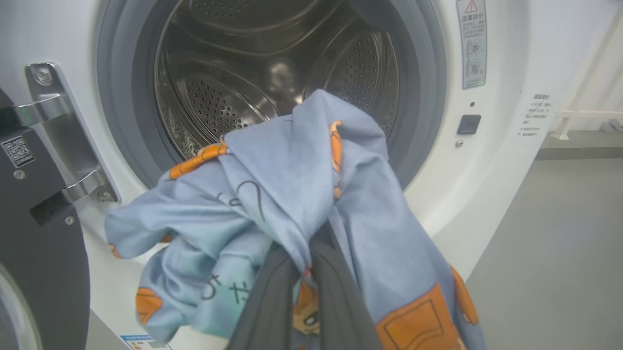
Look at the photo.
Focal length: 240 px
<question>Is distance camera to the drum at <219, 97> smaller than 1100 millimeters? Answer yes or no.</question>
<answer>yes</answer>
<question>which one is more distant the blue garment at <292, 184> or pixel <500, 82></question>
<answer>pixel <500, 82></answer>
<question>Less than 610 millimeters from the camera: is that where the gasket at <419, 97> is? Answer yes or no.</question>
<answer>yes</answer>
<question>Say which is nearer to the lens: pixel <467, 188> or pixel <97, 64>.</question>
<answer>pixel <97, 64></answer>
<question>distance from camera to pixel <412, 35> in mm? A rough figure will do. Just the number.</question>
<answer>213</answer>
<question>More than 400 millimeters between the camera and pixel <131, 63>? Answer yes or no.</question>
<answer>no</answer>
